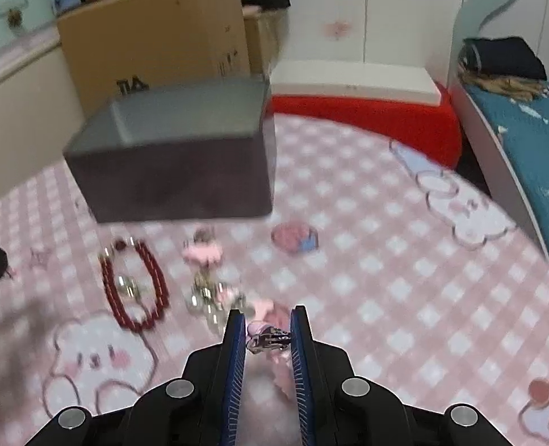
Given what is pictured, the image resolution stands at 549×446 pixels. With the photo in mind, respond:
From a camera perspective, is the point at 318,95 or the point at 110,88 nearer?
the point at 110,88

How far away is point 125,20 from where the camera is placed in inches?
27.83

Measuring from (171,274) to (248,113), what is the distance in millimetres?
151

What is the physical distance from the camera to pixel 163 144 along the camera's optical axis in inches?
8.08

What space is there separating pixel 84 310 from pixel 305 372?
0.174 metres

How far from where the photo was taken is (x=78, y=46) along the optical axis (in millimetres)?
777

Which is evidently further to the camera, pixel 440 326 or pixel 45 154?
pixel 45 154

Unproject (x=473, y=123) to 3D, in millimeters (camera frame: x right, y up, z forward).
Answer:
(697, 354, 1058)

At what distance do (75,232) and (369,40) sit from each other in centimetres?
143.5

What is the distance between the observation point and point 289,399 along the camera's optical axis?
6.09 inches

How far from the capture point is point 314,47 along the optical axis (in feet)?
4.545

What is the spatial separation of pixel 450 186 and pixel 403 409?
9.14 inches

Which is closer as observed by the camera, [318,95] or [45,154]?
[45,154]

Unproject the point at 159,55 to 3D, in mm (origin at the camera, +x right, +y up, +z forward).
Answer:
(-283, 421, 774)

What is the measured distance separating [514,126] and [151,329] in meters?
1.141

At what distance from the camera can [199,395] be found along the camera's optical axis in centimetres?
7.5

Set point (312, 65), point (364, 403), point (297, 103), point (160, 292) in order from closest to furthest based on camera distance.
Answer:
point (364, 403)
point (160, 292)
point (297, 103)
point (312, 65)

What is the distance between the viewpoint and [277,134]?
329 millimetres

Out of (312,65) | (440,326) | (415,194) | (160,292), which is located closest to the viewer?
(440,326)

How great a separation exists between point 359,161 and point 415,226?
8.3 cm

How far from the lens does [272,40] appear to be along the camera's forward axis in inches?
50.66

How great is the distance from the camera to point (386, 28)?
1258mm

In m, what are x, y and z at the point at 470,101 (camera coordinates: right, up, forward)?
(0.708, 0.442, 1.075)
